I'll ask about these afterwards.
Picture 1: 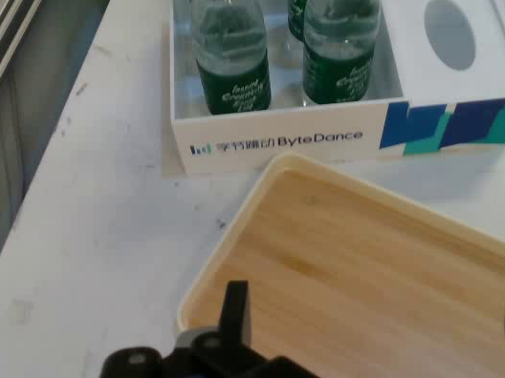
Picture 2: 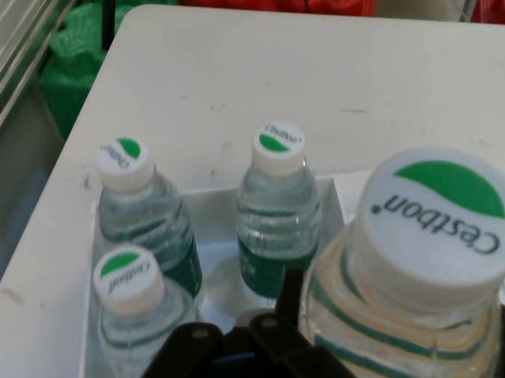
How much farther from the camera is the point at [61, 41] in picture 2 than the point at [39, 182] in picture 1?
262mm

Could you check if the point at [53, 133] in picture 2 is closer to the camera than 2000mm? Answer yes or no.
Yes

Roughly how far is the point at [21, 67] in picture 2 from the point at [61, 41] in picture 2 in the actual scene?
~76mm

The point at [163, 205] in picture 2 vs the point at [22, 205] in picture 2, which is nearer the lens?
The point at [163, 205] in picture 2

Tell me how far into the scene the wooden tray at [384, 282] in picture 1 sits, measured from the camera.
~473mm

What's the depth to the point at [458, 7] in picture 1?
~520mm

